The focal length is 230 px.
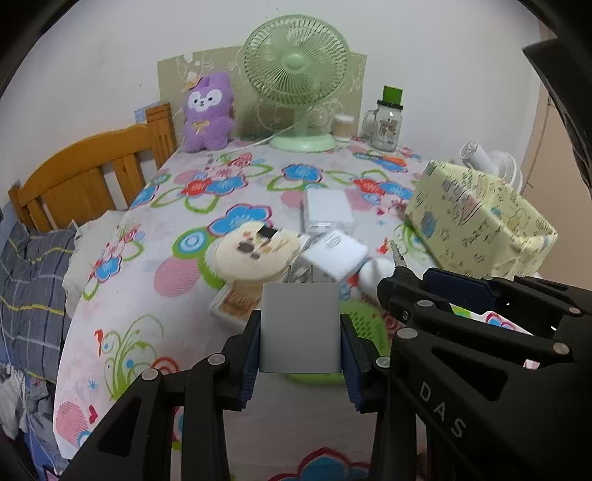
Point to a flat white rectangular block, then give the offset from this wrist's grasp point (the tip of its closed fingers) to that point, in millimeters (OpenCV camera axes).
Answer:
(300, 326), offset (1, -4, -29)

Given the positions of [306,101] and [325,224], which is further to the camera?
[306,101]

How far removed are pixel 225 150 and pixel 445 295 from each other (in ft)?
1.780

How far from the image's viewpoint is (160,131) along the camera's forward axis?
1.546 feet

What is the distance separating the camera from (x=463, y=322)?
0.062 m

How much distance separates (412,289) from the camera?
10.4 centimetres

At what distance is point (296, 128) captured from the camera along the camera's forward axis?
499 mm

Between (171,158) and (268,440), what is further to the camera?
(171,158)

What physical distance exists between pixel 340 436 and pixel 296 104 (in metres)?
0.524

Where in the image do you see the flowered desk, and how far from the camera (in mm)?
(221, 207), 309 mm

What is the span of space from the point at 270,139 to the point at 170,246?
40.9 centimetres

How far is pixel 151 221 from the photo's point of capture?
28.3 cm

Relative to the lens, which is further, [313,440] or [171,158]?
[171,158]

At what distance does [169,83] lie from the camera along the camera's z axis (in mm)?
412

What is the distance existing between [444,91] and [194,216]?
2.900 feet

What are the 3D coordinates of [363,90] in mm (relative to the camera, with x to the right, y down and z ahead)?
(195, -509, 529)

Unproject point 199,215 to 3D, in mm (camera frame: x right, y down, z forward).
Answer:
(-139, -60, 294)

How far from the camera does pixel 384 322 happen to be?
0.188 m

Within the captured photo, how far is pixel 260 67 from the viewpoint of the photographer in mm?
321
